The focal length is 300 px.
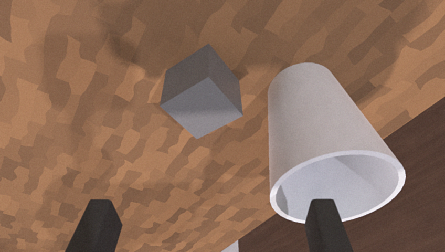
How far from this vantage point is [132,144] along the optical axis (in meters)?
0.253

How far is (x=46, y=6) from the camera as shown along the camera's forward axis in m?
0.169

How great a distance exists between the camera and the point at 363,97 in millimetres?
223

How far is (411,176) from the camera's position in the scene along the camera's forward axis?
22.74 inches

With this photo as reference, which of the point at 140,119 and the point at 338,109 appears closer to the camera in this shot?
the point at 338,109

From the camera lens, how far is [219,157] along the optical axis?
0.268 metres

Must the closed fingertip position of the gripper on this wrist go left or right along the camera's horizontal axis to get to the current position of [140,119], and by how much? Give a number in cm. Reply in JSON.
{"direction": "left", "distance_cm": 5.8}

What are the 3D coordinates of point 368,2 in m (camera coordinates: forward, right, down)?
(0.173, 0.084, -0.071)

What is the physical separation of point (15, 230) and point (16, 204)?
2.45 inches

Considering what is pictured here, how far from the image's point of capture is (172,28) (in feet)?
0.593

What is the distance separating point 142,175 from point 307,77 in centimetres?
17.8

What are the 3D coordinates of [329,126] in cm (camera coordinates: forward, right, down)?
(14.7, 5.2, 0.0)

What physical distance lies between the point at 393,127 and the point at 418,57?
67 millimetres

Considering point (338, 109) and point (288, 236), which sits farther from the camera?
point (288, 236)

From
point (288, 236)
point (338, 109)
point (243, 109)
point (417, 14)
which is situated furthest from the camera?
point (288, 236)

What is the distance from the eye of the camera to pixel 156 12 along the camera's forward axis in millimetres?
173

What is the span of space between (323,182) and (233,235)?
21.5 cm

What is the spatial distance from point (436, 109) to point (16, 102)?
0.671m

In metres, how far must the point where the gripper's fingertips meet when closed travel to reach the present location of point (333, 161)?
0.100

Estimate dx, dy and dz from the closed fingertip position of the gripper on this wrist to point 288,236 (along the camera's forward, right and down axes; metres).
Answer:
(0.663, 0.180, 0.253)

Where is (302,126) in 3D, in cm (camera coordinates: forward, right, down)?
(15.5, 4.1, 0.0)

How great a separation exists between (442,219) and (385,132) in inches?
14.93

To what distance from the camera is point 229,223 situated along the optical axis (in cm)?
35.4

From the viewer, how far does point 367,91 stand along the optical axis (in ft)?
0.719

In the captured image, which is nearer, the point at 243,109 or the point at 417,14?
the point at 417,14

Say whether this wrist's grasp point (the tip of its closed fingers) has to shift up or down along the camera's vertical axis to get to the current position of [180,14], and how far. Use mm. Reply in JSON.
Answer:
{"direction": "up", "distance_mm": 104}

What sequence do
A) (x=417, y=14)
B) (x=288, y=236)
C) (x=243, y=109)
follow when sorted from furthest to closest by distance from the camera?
(x=288, y=236)
(x=243, y=109)
(x=417, y=14)
